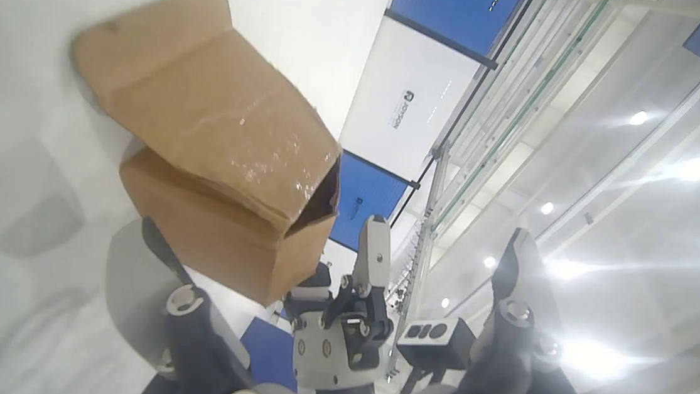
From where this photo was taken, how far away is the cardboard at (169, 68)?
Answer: Close to 11.8 cm.
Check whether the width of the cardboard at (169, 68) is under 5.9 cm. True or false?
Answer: False
